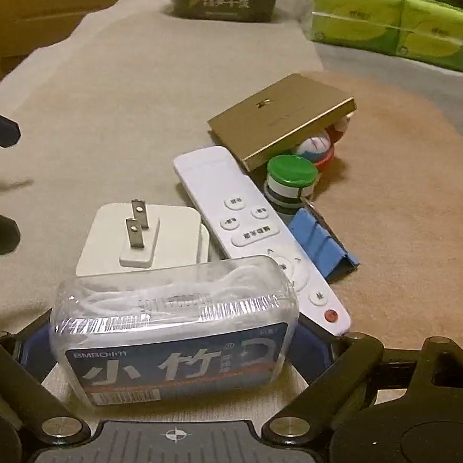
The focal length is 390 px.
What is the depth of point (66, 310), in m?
0.111
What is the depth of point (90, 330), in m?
0.107
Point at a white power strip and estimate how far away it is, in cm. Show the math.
Location: (174, 238)
Endpoints: (86, 240), (206, 228)
Span in pixels = √((206 - 86)² + (240 - 228)²) = 121 px
Real span ≈ 5.9 cm
Distance = focal length · real span / span in pixels = 390 · 5.9 / 121 = 19.0 cm
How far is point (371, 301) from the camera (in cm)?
18.6
